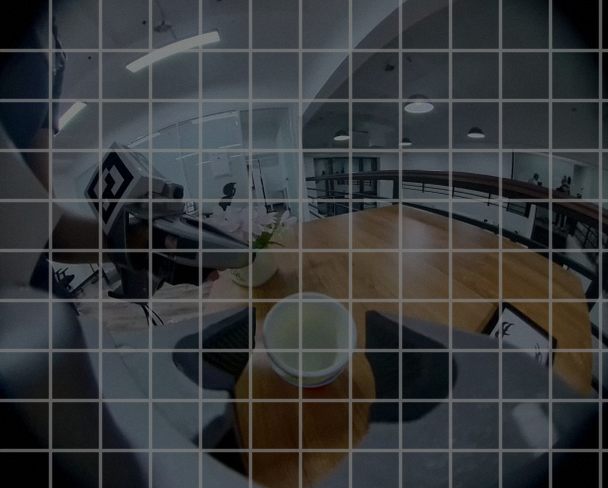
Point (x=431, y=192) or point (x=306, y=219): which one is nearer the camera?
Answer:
Between point (x=431, y=192) and point (x=306, y=219), the one closer to the camera is point (x=306, y=219).
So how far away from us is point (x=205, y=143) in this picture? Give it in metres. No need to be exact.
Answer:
Along the camera's viewing axis, point (x=205, y=143) is 2.1 m out.
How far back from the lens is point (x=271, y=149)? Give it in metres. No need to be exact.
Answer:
From where the picture was taken, point (x=271, y=149) is about 4.0 m away.
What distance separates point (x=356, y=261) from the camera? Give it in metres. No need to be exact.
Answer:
Relative to the camera, point (x=356, y=261) sits at a depth of 0.4 m.
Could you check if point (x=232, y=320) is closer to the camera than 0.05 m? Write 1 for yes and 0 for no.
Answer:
0
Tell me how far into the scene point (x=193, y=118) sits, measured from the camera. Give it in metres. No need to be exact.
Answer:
The scene depth at point (x=193, y=118) is 1.8 m.
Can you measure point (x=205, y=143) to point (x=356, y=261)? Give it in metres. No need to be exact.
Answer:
A string stretched from point (x=205, y=143) to point (x=356, y=261) would measure 3.1 m.
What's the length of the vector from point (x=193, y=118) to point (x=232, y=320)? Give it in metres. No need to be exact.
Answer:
Straight-line distance, point (x=193, y=118) to point (x=232, y=320): 3.4 m.
